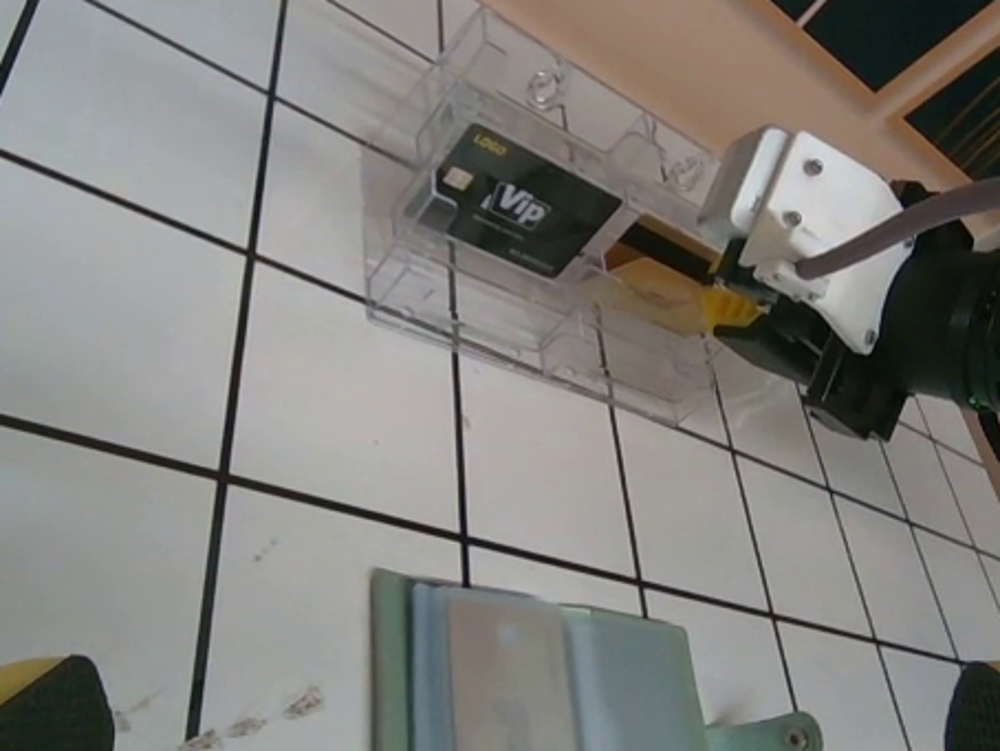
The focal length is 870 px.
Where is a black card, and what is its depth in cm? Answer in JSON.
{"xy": [525, 214], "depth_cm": 39.8}
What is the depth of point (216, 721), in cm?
24.9
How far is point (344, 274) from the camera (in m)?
0.374
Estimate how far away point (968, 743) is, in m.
0.091
